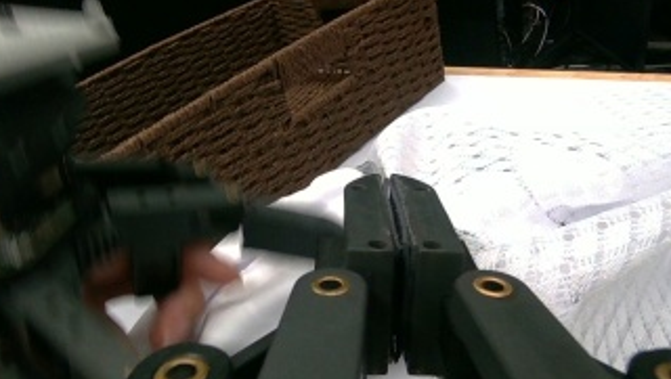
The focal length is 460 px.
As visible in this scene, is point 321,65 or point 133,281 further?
point 321,65

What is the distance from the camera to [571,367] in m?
0.053

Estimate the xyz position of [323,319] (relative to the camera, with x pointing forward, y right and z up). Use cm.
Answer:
(6.4, -0.2, -1.8)

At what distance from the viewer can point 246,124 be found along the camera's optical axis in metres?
0.338

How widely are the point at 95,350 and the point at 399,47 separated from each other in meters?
0.393

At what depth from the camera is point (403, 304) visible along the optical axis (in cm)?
8.4

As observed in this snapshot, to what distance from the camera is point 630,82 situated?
39.8cm

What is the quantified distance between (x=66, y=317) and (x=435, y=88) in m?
0.448

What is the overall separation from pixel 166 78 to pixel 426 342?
1.780 feet

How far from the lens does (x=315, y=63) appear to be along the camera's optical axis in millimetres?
373

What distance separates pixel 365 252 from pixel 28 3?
1.146 meters

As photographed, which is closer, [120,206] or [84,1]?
[120,206]

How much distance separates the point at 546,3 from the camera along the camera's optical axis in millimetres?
1730

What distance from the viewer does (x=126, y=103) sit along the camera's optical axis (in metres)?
0.525

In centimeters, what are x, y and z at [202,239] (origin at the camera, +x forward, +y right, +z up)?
(17.5, -5.1, -1.9)

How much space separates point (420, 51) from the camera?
472 millimetres

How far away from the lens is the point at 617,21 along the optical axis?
148.1 centimetres

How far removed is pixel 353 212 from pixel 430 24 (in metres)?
0.426

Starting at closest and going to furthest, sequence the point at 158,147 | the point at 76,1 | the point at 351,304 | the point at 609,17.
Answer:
1. the point at 351,304
2. the point at 158,147
3. the point at 76,1
4. the point at 609,17

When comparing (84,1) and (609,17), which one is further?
(609,17)

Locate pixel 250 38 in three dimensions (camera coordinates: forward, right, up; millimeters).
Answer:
(619, -114, 203)

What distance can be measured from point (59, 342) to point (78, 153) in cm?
43.9

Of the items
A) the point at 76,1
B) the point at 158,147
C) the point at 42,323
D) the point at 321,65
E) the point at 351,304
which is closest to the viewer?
the point at 351,304
